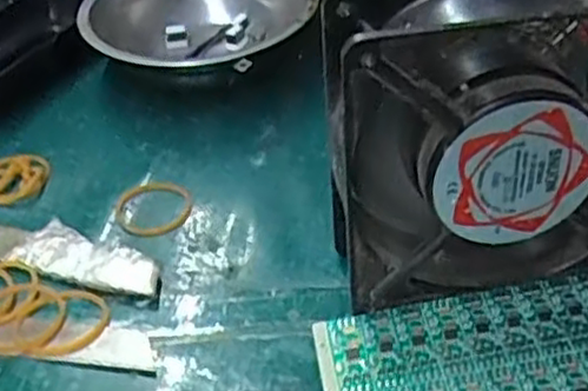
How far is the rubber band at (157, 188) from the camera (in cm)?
33.7
